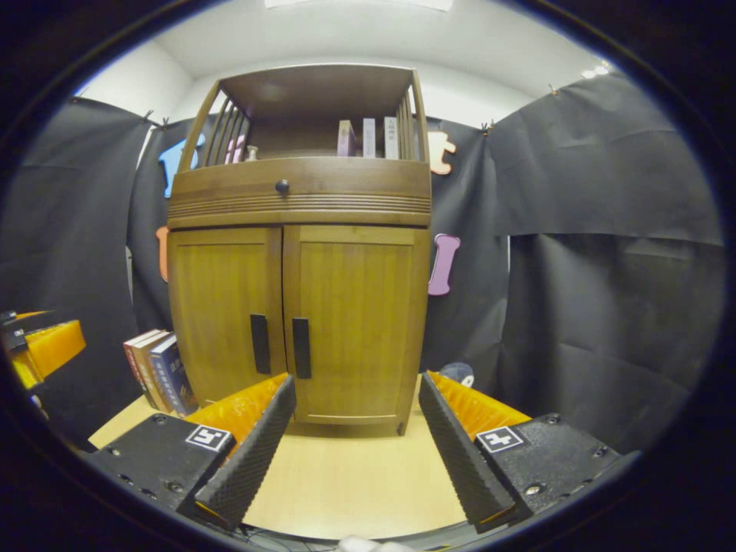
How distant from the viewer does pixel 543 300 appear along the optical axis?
0.793 metres

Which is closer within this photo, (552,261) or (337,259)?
(337,259)

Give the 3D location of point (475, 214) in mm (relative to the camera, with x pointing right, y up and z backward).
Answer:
(537, 350, -1101)

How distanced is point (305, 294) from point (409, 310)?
0.673 ft

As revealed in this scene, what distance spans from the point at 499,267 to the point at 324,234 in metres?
1.012

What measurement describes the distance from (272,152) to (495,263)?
1.151 metres

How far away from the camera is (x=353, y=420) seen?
1.678 feet

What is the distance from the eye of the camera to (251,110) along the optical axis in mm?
634

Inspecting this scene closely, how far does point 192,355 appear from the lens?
451 mm

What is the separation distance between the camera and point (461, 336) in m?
1.127

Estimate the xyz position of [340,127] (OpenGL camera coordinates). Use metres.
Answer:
(-0.083, 0.536, -0.641)

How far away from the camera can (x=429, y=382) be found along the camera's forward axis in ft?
0.449

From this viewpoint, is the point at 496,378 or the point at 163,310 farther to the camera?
the point at 496,378

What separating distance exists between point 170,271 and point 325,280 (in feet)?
1.202

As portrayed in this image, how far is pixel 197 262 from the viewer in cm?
42.6

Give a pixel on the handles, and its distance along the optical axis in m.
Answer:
(259,343), 0.426 m

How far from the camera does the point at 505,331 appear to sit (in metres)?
1.070

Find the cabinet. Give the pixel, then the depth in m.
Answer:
(299, 207), 0.429 m

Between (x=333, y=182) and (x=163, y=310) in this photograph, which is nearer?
(x=333, y=182)
